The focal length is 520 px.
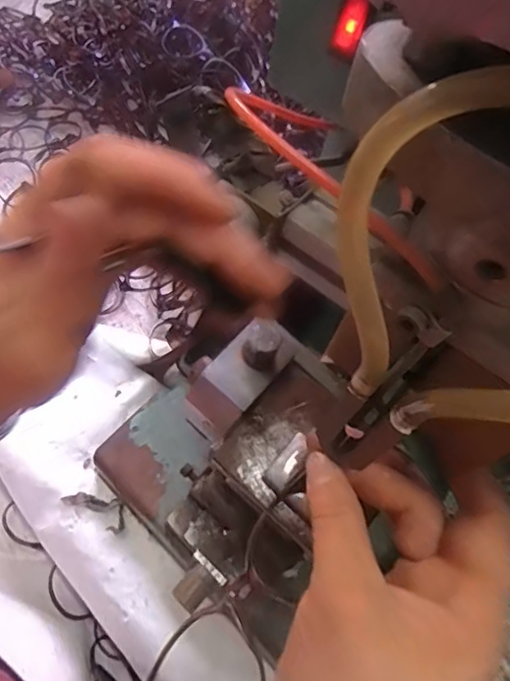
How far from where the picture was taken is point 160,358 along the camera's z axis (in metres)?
0.48

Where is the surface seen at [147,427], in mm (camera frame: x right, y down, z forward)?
(-95, 69, 434)

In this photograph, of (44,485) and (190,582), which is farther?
(44,485)

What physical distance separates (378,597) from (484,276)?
12.9 cm

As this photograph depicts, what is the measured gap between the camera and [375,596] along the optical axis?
0.22 metres

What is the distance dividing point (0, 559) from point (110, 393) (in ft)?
0.56

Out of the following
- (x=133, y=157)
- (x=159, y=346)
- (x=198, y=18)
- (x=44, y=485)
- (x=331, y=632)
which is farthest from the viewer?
(x=198, y=18)

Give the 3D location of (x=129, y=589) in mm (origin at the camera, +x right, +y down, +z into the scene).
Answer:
(-102, 185, 414)

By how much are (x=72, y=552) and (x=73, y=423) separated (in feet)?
0.33

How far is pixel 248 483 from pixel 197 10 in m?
0.60

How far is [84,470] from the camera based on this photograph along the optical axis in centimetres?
44.7

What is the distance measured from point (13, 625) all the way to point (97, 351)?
0.22 metres

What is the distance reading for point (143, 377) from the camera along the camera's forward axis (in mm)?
483

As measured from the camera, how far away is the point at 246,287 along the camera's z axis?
0.19 m

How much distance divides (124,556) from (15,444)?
129mm

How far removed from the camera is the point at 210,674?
40.7 centimetres

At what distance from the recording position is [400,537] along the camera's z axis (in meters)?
0.25

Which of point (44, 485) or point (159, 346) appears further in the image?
point (159, 346)

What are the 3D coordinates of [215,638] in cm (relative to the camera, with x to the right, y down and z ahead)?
(-3.7, 21.3, 41.5)

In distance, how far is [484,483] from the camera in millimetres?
235

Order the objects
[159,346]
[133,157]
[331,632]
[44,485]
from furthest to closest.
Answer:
1. [159,346]
2. [44,485]
3. [331,632]
4. [133,157]

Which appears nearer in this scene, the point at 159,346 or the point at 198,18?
the point at 159,346

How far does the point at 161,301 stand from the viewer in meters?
0.52
